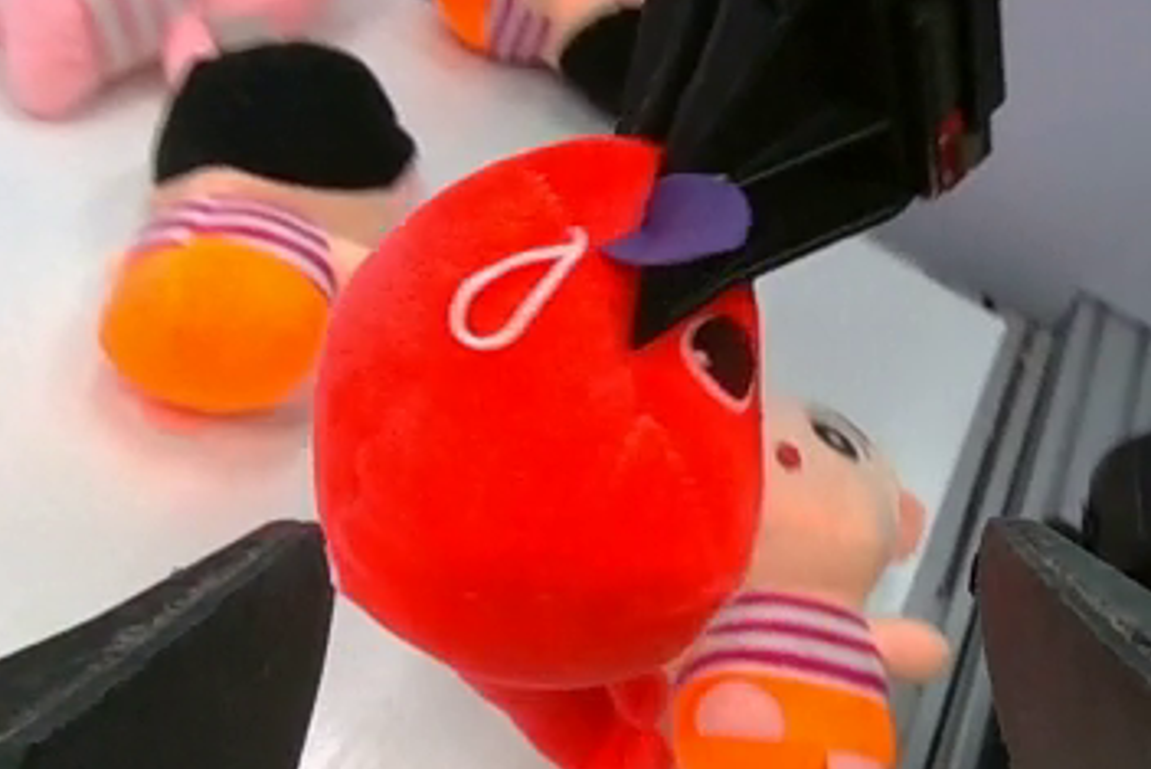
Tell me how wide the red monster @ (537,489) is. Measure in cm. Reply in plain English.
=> I'd estimate 9.5 cm.
